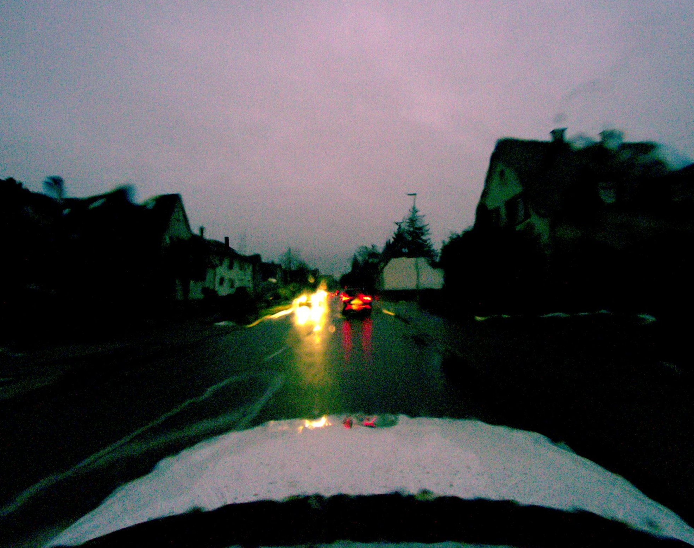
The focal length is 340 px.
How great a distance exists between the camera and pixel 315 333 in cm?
1260

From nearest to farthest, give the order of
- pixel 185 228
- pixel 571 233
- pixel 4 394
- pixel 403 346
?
pixel 4 394, pixel 403 346, pixel 571 233, pixel 185 228

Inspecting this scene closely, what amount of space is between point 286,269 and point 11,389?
210 ft

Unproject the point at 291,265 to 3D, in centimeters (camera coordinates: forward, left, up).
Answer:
(7030, 1123, 169)

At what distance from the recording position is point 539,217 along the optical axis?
1717 cm

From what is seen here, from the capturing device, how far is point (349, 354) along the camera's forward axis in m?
8.12

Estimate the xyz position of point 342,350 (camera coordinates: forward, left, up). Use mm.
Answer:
(8677, 94, -1943)

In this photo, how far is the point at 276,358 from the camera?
7.98m

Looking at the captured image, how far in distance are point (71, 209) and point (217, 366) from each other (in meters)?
28.2

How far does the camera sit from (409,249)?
62.9 metres

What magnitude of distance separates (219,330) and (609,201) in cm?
1972

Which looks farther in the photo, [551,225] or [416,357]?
[551,225]

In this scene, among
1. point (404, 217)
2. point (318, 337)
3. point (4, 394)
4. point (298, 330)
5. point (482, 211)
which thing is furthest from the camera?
point (404, 217)

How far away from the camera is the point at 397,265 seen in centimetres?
6179

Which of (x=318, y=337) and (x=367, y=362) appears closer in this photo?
(x=367, y=362)

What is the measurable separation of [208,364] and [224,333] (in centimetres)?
674

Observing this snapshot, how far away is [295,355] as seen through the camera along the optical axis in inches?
321

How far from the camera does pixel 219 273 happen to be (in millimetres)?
49141

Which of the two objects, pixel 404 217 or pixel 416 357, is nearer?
pixel 416 357

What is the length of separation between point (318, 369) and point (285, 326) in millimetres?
8829

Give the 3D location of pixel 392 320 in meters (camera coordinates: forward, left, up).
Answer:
(61.30, -8.26, -8.54)

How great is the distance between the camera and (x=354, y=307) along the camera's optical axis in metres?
19.2

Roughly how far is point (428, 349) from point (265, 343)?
495 centimetres
